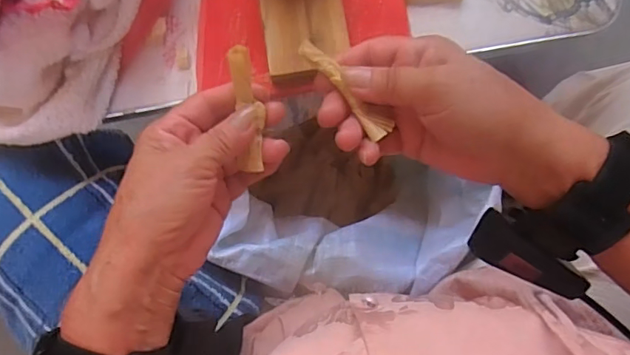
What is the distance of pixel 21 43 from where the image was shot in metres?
0.323

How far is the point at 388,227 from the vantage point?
482mm

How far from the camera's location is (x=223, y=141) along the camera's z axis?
289mm

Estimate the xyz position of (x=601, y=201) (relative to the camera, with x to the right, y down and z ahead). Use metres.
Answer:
(0.148, 0.012, 0.254)

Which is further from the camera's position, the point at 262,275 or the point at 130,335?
the point at 262,275

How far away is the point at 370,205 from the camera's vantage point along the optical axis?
25.43 inches

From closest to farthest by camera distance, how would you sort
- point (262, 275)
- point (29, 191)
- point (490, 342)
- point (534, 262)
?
point (490, 342)
point (534, 262)
point (29, 191)
point (262, 275)

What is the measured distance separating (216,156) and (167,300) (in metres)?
0.086

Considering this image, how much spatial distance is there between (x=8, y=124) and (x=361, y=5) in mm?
277

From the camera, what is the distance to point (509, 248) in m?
0.300

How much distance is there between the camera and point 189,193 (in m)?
0.265

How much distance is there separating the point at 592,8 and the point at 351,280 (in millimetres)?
286

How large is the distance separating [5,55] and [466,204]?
396mm

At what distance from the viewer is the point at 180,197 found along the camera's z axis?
263mm

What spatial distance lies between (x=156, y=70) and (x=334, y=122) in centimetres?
16.6

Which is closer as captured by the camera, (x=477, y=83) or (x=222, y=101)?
(x=477, y=83)

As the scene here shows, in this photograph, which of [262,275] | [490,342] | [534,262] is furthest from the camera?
[262,275]

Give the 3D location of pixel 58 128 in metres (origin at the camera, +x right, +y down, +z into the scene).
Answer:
(-0.185, -0.035, 0.353)

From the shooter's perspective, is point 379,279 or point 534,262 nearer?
point 534,262

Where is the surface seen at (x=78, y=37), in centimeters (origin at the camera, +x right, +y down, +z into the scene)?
(-16.3, -9.7, 33.9)

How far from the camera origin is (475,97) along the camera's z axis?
25.2 centimetres

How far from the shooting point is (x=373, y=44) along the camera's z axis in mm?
296

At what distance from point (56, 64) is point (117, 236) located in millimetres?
168
